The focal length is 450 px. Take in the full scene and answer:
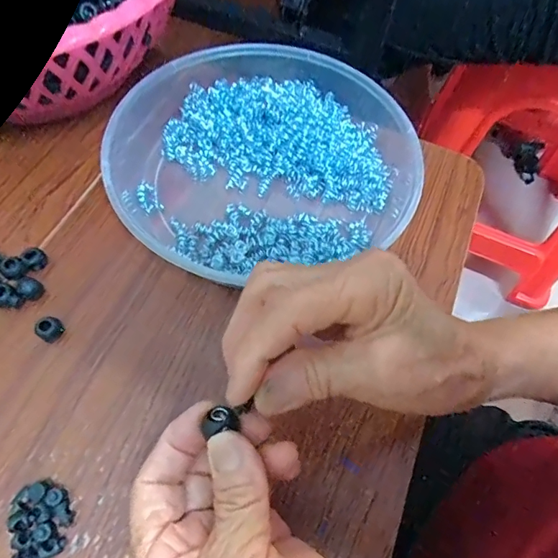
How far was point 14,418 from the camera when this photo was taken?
278 mm

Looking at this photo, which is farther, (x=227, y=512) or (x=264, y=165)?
(x=264, y=165)

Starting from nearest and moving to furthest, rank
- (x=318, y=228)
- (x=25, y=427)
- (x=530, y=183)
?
(x=25, y=427) → (x=318, y=228) → (x=530, y=183)

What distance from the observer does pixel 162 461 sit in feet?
0.630

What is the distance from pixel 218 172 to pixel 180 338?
142 mm

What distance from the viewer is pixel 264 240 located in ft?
1.066

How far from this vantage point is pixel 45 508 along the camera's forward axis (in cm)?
23.8

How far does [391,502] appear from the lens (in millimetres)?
259

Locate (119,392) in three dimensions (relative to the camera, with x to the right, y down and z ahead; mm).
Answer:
(-100, 70, 281)

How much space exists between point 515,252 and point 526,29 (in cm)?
40.9

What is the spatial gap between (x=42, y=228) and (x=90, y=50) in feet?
0.433

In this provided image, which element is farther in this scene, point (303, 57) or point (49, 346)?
point (303, 57)

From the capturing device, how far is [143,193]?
347 mm

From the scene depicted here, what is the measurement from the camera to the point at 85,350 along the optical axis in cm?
29.4

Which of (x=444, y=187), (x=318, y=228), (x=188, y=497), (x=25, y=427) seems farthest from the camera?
(x=444, y=187)

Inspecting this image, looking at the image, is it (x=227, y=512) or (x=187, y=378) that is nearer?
(x=227, y=512)

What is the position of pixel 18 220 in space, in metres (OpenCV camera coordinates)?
(-0.199, -0.045, 0.346)

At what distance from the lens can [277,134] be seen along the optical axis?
357 mm

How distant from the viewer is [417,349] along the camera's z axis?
0.177 metres

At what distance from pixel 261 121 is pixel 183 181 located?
79 mm

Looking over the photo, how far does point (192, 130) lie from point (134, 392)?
0.216 meters

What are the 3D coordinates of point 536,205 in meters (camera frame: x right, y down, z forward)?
(0.670, -0.192, 1.179)

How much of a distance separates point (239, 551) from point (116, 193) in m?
0.234
